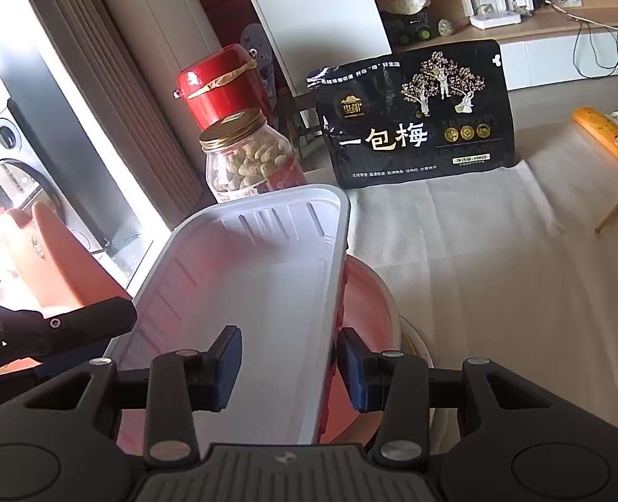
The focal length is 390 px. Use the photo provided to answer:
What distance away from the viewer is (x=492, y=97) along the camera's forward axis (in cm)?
39.7

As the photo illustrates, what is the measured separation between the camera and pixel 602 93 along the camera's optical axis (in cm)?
120.6

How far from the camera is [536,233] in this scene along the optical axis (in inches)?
13.80

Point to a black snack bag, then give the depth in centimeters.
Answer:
(419, 119), 44.0 centimeters

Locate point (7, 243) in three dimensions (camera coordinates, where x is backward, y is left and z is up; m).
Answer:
(-0.694, 0.680, 0.014)

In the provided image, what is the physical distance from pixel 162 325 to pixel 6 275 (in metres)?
2.579

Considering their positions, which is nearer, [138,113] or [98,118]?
[98,118]

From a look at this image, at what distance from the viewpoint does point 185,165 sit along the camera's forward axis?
1.581 meters

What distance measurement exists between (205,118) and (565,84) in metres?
1.514

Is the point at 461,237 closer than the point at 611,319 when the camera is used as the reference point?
No

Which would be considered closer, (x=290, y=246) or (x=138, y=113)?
(x=290, y=246)

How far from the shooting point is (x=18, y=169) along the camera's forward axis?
4.551 feet

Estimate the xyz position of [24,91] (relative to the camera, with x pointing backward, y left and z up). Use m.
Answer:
(-1.138, 1.101, 0.622)

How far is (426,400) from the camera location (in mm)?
73

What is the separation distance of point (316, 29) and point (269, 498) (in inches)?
62.96

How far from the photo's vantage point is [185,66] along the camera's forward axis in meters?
1.363

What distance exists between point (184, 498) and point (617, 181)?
49.9cm

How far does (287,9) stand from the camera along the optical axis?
1.321m
